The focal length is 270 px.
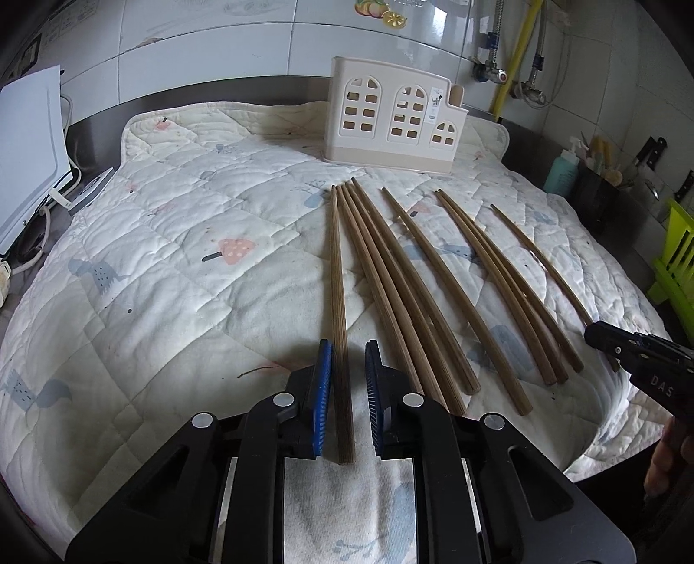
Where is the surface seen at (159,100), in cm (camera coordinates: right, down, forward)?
(-32.6, -30.9, 28.9)

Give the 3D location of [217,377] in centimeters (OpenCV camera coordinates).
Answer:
(-6.1, 4.5, 10.8)

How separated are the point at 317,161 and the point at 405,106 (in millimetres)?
134

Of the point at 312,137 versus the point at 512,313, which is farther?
the point at 312,137

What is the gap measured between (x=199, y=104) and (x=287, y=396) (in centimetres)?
45.9

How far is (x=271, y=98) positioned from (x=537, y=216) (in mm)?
452

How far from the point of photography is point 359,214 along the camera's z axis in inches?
8.89

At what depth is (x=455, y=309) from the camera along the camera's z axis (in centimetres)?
15.9

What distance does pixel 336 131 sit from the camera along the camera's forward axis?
297 millimetres

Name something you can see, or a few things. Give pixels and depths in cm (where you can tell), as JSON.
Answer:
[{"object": "wooden chopsticks", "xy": [449, 282], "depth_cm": 17.3}, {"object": "green rack", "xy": [677, 260]}, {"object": "quilted mat", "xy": [174, 260], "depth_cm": 15.7}]

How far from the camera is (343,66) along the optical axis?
0.236 meters

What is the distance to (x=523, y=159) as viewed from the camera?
0.538m

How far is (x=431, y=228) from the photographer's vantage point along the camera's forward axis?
227 mm

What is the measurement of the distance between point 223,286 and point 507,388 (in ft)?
0.567

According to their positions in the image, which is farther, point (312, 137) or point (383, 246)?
point (312, 137)

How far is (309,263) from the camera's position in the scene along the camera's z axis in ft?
0.566

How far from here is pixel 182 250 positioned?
0.165 m

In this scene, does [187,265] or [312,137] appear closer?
[187,265]
